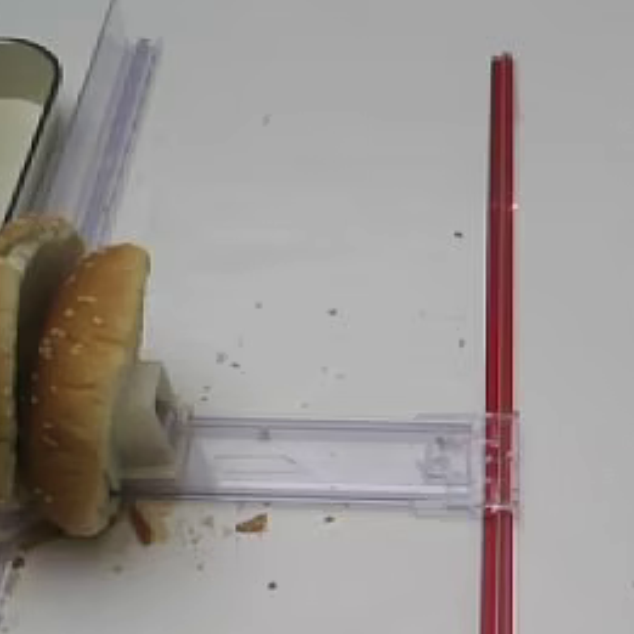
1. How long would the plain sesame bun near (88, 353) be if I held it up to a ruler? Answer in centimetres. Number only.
9
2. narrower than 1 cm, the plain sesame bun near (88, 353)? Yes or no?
No.
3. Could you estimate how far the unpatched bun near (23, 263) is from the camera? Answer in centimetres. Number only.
34
